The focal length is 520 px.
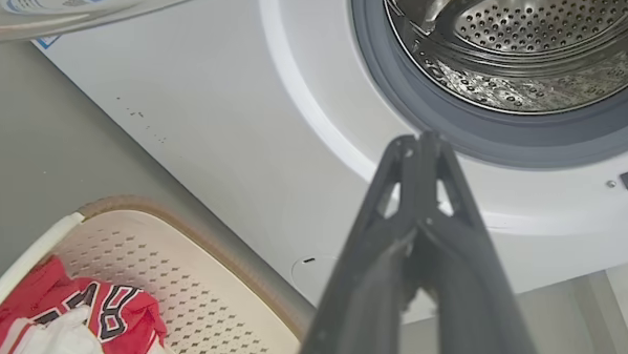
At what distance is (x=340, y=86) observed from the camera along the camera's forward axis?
1.685 ft

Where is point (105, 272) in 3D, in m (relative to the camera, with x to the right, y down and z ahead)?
(-0.191, 0.088, 0.544)

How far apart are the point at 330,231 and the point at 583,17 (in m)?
0.513

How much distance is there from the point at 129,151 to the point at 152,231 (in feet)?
0.634

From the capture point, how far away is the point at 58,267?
480 mm

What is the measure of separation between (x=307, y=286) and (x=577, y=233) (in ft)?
1.184

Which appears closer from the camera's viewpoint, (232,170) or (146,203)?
(146,203)

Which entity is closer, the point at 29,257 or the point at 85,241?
the point at 29,257

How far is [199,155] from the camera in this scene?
61.9 centimetres

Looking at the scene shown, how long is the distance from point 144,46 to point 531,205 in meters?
0.431

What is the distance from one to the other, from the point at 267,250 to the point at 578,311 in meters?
1.326

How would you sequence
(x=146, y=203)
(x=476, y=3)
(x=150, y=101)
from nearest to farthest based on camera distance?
(x=146, y=203), (x=150, y=101), (x=476, y=3)

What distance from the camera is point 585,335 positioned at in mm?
1563

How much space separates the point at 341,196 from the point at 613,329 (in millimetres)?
1590

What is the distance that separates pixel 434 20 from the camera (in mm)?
825

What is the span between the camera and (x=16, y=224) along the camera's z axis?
547 mm

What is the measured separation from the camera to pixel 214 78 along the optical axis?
0.537m

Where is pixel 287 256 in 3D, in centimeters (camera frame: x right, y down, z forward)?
(-3.0, 10.1, 69.2)

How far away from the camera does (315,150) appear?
1.827ft

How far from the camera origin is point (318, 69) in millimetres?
509

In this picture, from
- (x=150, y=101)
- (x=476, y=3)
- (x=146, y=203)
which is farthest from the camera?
(x=476, y=3)

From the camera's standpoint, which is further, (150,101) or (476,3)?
(476,3)

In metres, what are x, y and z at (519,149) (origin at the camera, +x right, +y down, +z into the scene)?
(0.209, -0.026, 0.499)
